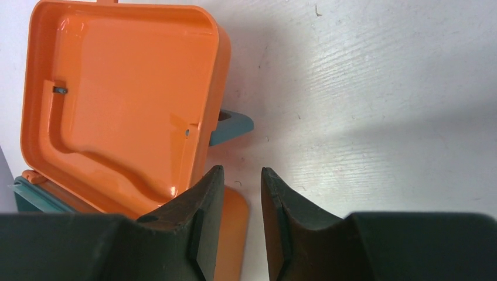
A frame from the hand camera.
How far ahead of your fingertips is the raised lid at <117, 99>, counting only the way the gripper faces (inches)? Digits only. 3.4
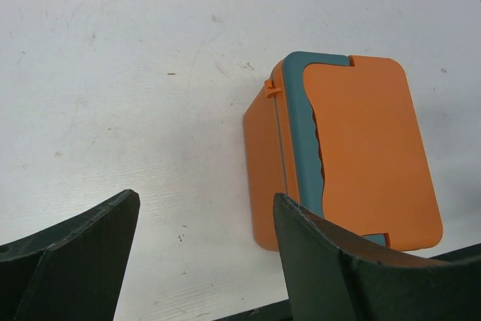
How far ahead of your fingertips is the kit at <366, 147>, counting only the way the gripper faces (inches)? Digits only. 4.5
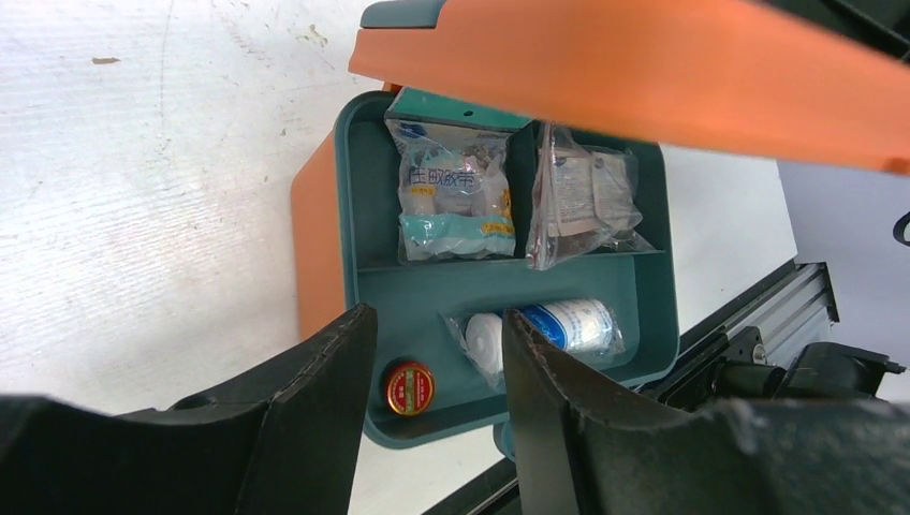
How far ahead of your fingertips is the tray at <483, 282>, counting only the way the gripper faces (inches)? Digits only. 2.7
